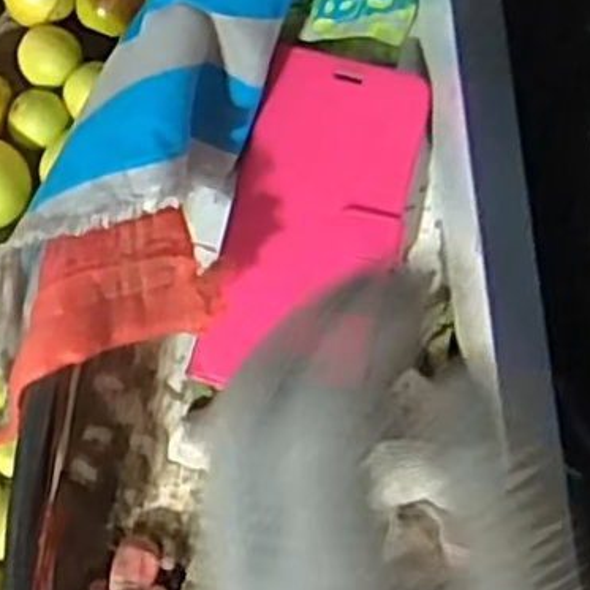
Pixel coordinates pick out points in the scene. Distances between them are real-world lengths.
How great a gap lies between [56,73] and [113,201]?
3.91 inches

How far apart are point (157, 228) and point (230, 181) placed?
0.223 ft

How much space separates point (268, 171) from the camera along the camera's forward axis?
463mm

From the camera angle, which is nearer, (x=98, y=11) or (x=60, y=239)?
(x=60, y=239)

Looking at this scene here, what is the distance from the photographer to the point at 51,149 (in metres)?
0.452

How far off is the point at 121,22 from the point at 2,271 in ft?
0.457

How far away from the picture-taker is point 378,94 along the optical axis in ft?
1.540

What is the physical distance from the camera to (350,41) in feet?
1.586

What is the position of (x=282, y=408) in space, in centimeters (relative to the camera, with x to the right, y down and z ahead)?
(-0.3, 2.2, 18.8)

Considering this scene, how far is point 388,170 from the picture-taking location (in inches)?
18.32

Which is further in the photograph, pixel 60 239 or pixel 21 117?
pixel 21 117

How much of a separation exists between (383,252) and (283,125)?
3.07 inches

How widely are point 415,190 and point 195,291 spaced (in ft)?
0.443

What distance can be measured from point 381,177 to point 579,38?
113 mm

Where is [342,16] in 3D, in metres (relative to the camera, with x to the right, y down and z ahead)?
(0.023, -0.134, 0.462)

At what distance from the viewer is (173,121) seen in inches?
15.65

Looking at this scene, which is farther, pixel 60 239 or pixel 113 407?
pixel 113 407

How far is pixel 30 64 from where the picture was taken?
458mm

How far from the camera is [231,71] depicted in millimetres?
431

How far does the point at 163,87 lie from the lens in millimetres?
396

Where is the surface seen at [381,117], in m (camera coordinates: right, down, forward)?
(0.042, -0.086, 0.467)
